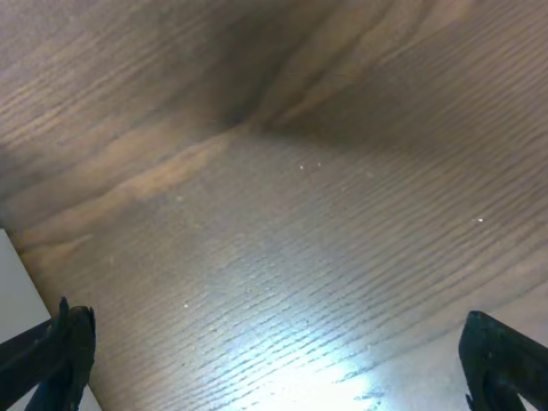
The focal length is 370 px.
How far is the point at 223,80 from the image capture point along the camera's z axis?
0.779 feet

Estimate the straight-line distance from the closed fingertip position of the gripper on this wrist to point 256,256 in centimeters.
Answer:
14.2

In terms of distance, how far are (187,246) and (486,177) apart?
191 millimetres

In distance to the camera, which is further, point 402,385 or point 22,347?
point 402,385

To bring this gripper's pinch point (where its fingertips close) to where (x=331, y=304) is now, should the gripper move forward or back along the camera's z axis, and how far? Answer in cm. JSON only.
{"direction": "forward", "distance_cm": 13.7}

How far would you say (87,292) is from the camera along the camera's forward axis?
245 mm

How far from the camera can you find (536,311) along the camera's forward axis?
223mm

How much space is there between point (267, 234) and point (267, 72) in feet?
0.338

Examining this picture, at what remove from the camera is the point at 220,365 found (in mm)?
238

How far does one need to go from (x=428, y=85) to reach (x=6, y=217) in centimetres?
29.0

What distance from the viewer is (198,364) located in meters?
0.239

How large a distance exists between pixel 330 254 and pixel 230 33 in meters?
0.155

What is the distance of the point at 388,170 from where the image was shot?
0.229 m

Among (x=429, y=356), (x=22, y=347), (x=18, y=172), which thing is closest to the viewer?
(x=22, y=347)

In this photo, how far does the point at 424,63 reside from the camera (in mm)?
227

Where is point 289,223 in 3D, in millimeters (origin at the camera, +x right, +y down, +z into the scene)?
(10, 11, 234)

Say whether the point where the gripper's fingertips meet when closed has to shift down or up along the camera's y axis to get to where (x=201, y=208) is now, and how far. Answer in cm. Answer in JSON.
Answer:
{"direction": "up", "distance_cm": 3.3}

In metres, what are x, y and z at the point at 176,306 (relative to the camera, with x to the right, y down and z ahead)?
(-0.063, 0.065, 0.240)

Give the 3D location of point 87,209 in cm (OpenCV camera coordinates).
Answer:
(-12.4, 0.3, 24.5)

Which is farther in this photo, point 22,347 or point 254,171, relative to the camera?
point 254,171

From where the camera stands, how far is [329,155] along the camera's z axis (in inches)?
9.14

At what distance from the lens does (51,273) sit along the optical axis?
247 mm

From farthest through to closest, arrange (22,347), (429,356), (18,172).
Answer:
(18,172)
(429,356)
(22,347)

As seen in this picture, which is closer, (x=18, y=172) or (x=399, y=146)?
(x=399, y=146)

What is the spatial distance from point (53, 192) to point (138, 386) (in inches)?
5.54

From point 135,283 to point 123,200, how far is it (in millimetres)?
55

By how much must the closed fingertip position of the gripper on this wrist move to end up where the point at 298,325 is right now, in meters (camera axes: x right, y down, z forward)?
(0.015, 0.042, 0.139)
